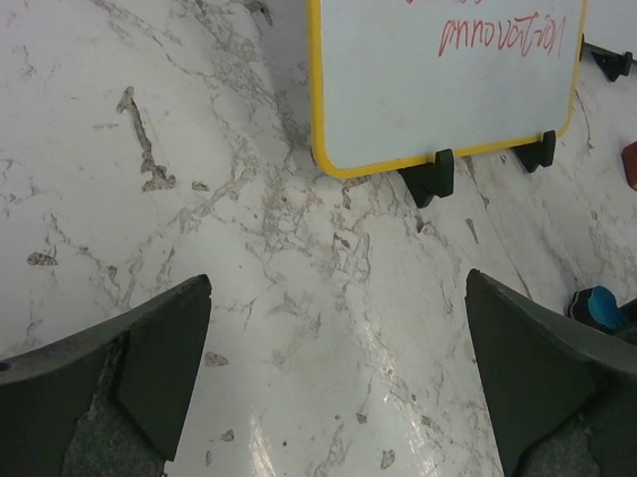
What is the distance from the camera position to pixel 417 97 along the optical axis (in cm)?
27.4

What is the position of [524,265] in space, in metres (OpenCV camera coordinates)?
(0.164, 0.022, 0.344)

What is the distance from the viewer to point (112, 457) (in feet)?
0.294

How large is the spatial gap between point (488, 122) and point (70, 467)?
1.066 feet

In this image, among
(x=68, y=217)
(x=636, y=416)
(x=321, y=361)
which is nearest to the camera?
(x=636, y=416)

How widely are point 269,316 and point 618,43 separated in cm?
61.1

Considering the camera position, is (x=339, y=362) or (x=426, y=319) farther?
(x=426, y=319)

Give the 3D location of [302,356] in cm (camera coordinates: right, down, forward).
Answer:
(-0.8, 6.1, 23.0)

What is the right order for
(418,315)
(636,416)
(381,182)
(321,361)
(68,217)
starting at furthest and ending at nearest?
(381,182) > (418,315) > (321,361) > (68,217) > (636,416)

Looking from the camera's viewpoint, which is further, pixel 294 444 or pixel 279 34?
pixel 279 34

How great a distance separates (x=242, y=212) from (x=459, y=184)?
0.184 meters

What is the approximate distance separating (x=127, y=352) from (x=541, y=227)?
1.205 ft

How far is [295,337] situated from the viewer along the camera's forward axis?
23.3 centimetres

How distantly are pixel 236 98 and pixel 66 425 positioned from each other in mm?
230

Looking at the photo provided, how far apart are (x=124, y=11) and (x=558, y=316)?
276 mm

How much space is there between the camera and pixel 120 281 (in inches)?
8.06

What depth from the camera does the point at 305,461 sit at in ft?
0.695

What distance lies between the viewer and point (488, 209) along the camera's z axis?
13.77 inches

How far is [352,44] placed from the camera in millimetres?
237

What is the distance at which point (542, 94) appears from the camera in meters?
0.363

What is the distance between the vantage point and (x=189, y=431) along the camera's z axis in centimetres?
19.5

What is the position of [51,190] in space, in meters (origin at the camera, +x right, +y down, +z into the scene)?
(-0.121, -0.022, 0.205)
